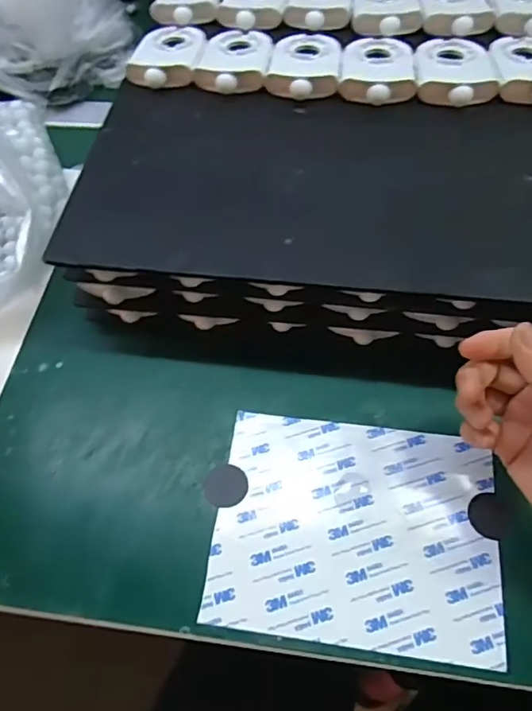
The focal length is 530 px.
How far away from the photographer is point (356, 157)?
0.417m

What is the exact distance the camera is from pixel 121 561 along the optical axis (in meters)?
0.334

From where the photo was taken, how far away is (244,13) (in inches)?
18.46

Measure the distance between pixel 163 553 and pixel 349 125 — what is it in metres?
0.345

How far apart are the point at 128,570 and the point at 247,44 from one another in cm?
43.1

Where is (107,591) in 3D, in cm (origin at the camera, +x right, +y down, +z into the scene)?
(-9.8, 14.6, 32.5)

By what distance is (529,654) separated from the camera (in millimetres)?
294

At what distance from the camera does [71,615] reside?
1.053ft

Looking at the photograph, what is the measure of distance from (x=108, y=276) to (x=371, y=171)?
219 millimetres

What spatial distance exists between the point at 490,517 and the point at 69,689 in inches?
17.10

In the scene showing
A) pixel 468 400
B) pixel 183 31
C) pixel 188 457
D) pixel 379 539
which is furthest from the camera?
pixel 183 31

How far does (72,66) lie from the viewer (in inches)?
22.63

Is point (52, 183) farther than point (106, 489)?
Yes

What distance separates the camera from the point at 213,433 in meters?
0.371

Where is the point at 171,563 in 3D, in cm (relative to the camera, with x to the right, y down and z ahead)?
(-5.9, 13.0, 32.9)

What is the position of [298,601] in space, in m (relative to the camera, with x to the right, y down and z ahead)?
(0.019, 0.146, 0.313)

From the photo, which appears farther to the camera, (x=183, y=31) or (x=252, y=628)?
(x=183, y=31)

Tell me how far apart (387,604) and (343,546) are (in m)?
0.040

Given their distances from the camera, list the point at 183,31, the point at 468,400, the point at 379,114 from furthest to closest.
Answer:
the point at 183,31, the point at 379,114, the point at 468,400

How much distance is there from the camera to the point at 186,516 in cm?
34.3

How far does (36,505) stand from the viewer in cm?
35.6

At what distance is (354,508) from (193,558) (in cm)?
10.7
